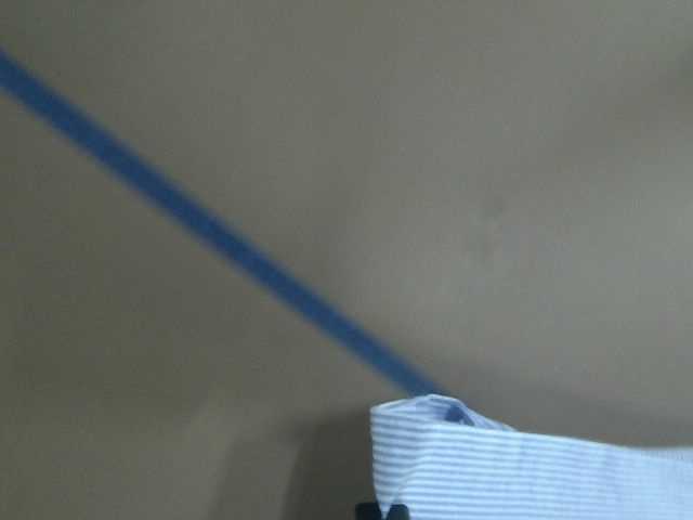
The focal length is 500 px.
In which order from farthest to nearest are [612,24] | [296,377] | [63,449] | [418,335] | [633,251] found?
1. [612,24]
2. [633,251]
3. [418,335]
4. [296,377]
5. [63,449]

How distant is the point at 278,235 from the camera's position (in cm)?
19.6

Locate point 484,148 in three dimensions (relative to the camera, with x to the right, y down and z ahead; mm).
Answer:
(67, -55, 244)

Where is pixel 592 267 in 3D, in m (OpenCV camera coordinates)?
(0.125, 0.002, 0.256)

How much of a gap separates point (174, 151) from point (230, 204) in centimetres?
2.8

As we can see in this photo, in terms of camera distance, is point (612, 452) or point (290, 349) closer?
point (290, 349)

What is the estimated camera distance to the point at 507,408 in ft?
0.732

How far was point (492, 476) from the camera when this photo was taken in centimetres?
18.5

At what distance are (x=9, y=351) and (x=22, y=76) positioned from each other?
95 mm

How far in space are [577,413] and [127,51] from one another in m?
0.248

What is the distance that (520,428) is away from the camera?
0.225m

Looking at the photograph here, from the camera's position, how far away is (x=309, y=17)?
8.64 inches

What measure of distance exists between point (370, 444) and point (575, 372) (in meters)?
0.108

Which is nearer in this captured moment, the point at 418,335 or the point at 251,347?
the point at 251,347

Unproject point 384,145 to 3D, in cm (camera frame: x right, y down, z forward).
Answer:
(1.7, -5.2, 22.4)

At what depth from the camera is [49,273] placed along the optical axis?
0.552 feet

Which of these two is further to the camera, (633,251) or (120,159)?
(633,251)

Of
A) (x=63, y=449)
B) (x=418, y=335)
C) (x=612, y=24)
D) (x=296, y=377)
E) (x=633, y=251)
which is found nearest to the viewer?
(x=63, y=449)

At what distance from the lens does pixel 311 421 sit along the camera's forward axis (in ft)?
0.634

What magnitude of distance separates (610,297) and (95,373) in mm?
236

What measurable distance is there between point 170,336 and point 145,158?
2.59 inches

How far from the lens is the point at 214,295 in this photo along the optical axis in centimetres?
18.6

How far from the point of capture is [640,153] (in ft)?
0.939
